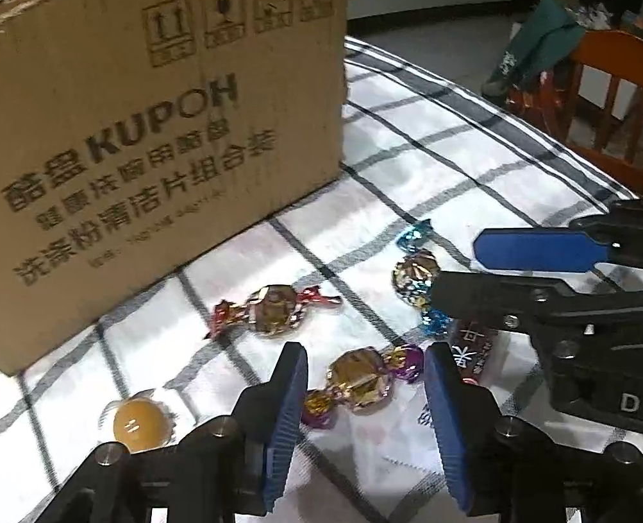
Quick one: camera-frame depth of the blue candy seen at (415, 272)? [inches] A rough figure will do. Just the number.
7

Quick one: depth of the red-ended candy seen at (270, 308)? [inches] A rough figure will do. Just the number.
7

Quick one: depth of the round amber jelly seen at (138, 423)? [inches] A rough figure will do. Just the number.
6

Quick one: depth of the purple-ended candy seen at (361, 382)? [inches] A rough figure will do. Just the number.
6

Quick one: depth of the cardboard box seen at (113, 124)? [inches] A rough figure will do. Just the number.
5

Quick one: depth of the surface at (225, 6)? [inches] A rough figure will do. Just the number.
5

